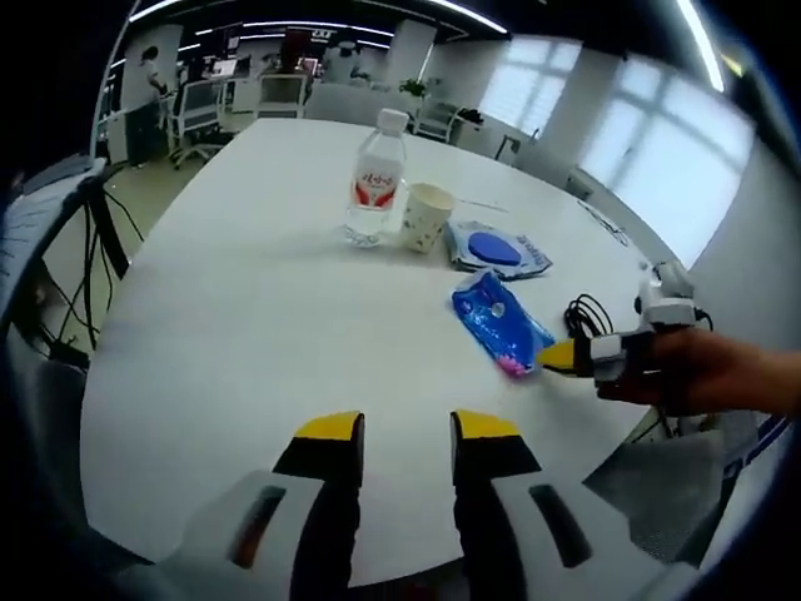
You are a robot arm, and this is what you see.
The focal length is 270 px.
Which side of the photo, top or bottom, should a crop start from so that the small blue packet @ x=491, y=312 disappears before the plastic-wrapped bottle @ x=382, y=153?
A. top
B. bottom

B.

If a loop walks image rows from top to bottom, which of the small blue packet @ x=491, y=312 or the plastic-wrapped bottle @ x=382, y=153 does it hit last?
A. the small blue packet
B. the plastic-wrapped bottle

A.

